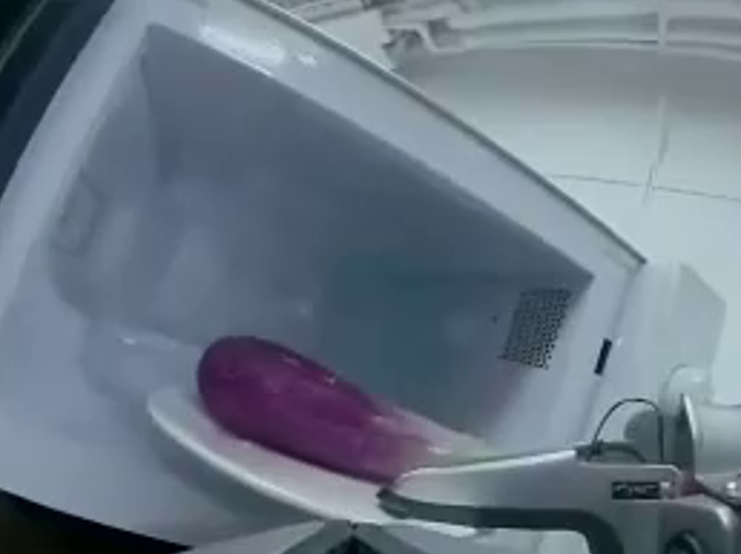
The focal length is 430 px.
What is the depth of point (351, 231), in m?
0.396
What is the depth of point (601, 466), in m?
0.139
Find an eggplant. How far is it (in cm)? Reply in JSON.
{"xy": [303, 403], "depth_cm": 18.4}
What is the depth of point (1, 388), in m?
0.142
